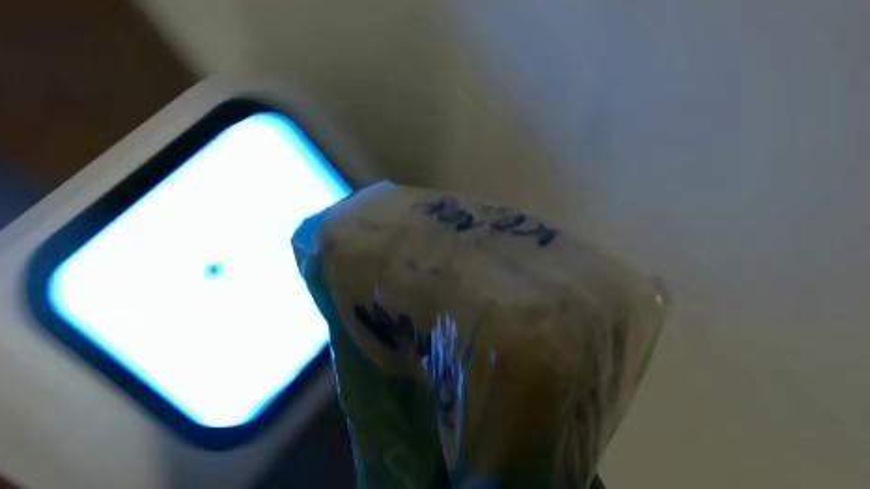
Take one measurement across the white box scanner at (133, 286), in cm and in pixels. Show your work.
Physical span ≈ 8.9 cm
Endpoints: (60, 188), (266, 463)
Span in pixels = √((266 - 60)² + (463 - 188)²) = 344 px
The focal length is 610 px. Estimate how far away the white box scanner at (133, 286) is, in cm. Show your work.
Distance = focal length × physical span / span in pixels = 610 × 8.9 / 344 = 15.8 cm
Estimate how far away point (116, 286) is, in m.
0.150
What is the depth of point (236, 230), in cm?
16.7
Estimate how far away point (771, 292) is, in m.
0.208
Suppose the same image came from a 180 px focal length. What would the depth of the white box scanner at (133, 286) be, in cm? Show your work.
Distance = focal length × physical span / span in pixels = 180 × 8.9 / 344 = 4.7 cm
